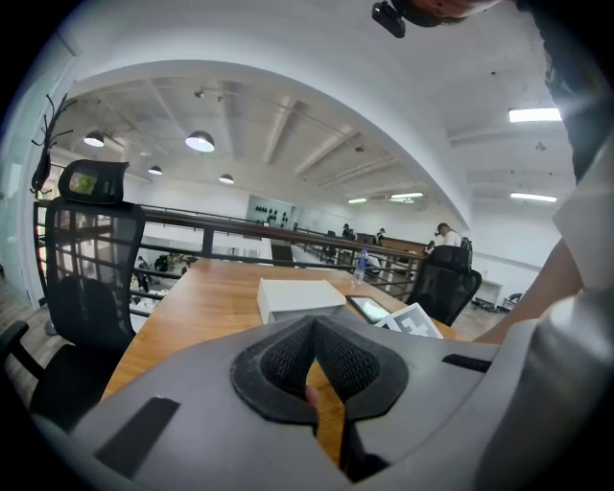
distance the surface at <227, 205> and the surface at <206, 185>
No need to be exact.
Approximately 121 centimetres
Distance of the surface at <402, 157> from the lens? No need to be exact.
Approximately 145 centimetres
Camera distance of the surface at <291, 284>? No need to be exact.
Approximately 48 centimetres
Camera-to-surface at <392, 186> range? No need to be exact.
Approximately 449 centimetres
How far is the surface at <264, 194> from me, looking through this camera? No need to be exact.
Approximately 568 centimetres
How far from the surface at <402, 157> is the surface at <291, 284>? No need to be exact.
Approximately 197 centimetres
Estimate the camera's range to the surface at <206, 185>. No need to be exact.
Approximately 486 centimetres
